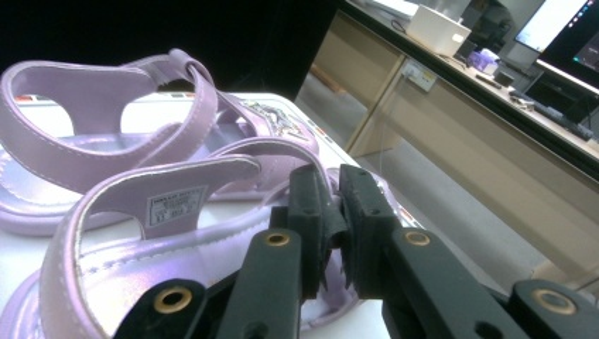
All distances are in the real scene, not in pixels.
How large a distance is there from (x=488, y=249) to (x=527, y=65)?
2803 mm

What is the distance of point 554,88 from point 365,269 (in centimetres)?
411.3

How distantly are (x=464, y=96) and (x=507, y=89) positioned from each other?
27.3cm

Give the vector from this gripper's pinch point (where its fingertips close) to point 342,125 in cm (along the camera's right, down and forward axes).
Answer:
(29.2, -31.2, 201.3)

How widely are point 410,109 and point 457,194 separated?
871mm

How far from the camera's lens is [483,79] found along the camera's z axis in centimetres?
135.1

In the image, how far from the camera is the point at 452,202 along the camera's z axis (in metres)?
1.945

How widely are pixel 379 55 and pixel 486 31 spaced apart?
2.994 metres

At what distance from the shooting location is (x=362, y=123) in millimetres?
1785

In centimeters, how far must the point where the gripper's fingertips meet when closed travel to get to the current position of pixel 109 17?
108.3

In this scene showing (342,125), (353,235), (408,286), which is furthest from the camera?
(342,125)

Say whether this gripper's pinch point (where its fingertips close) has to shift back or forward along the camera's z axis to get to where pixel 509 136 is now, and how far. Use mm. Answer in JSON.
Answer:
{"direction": "forward", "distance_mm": 1098}

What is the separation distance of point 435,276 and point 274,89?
1.490 metres

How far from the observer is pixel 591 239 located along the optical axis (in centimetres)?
110.1

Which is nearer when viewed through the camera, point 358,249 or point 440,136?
point 358,249

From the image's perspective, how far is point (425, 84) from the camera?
1419mm

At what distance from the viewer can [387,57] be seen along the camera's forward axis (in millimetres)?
1536

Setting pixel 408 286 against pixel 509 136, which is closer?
pixel 408 286

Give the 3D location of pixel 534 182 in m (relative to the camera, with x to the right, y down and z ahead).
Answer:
(0.915, 0.053, 1.182)

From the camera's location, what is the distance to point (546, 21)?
10.601 feet

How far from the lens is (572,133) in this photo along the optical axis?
119.3 cm

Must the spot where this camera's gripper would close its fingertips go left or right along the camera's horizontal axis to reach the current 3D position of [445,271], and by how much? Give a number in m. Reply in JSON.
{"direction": "right", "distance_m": 0.022}

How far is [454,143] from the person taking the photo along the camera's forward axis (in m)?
1.386

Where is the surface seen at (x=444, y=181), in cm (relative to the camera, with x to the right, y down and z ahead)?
(100.5, 8.5, 211.9)

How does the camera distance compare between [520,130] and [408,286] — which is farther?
[520,130]

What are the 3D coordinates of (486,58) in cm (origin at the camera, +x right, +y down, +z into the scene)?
(95.3, -56.2, 154.8)

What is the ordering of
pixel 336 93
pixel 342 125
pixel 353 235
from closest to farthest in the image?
pixel 353 235, pixel 342 125, pixel 336 93
